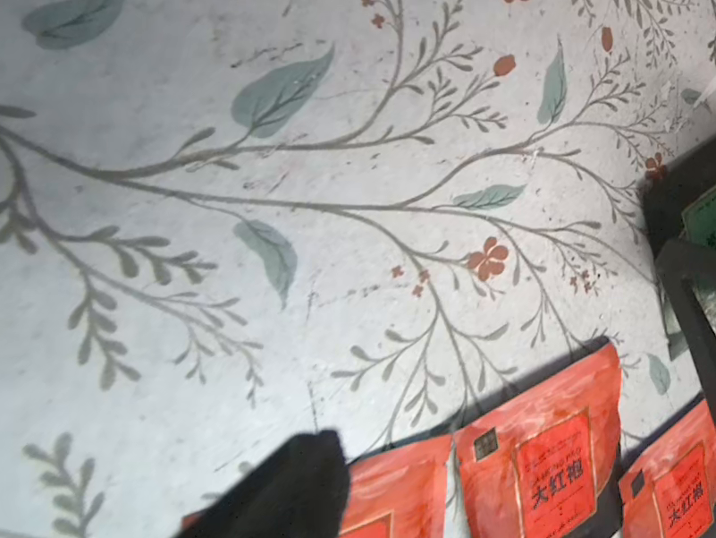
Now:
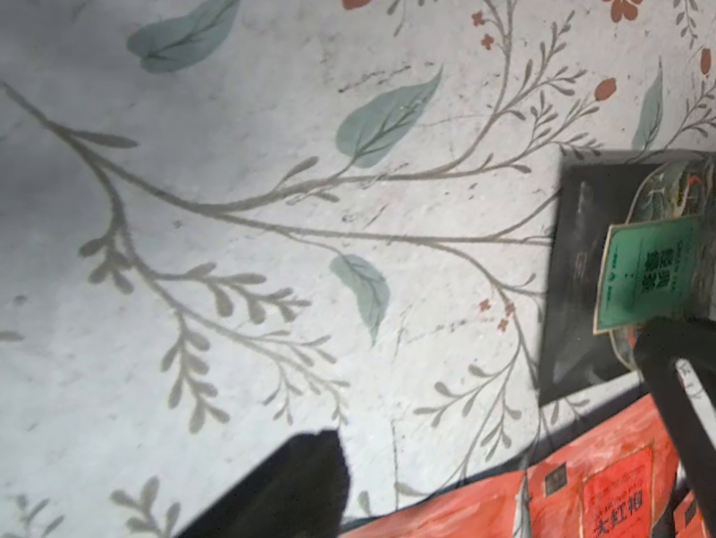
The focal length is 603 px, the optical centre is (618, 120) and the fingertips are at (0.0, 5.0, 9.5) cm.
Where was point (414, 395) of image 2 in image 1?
[330, 358]
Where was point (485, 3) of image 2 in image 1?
out of view
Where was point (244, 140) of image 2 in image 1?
[139, 111]
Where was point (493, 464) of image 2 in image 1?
[420, 429]
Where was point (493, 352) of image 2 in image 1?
[410, 317]
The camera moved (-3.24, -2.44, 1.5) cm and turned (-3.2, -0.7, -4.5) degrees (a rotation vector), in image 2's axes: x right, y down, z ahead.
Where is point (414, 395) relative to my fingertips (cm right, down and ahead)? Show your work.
Match in image 1: (330, 358)
Lens distortion: small
Without the rotation = (330, 358) rotated by (3.2, 0.7, 4.5) degrees = (328, 296)
Shift in y = 296 - 395 = -99 px
Pixels from centre = 296 - 120 = 176 px
Depth = (focal length · move down - pixels from centre · move ahead) / shift = (603 · (-2.44) - 176 · 1.5) / (-99) = (-1471.32 - 264) / (-99) = -1735.32 / (-99) = 17.5 cm
Right of the camera ≈ -5.9 cm
Down from the camera ≈ 7.5 cm
From the fingertips = (right, down, depth) - fingertips = (-5.9, 7.5, 17.5) - (0.0, 5.0, 9.5) = (-5.9, 2.5, 8.0) cm
Between the fingers? no
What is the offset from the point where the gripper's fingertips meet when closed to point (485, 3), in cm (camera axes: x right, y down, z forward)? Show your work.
Match in image 1: out of view, so can't triangulate
Depth ≈ 17.0 cm
Right of the camera ≈ -3.8 cm
Down from the camera ≈ -3.1 cm
From the fingertips = (right, down, depth) - fingertips = (-3.8, -3.1, 17.0) - (0.0, 5.0, 9.5) = (-3.8, -8.1, 7.5) cm
Between the fingers? no
